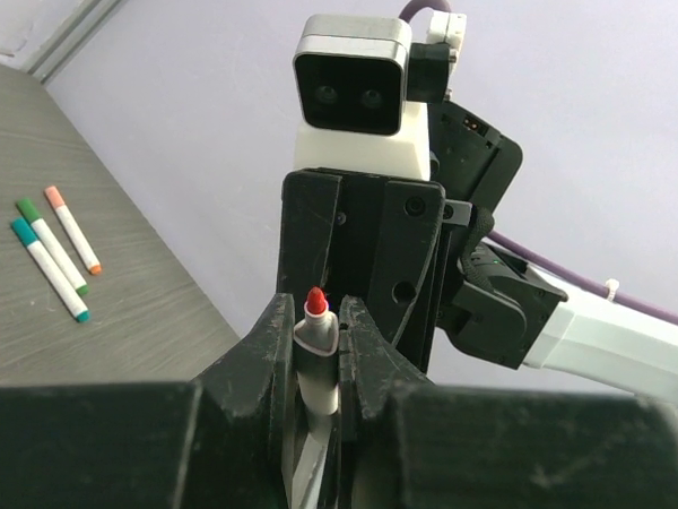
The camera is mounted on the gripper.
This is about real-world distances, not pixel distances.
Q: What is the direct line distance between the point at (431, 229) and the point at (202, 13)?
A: 0.669 m
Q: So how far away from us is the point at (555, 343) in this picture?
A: 0.310 m
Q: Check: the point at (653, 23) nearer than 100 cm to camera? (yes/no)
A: yes
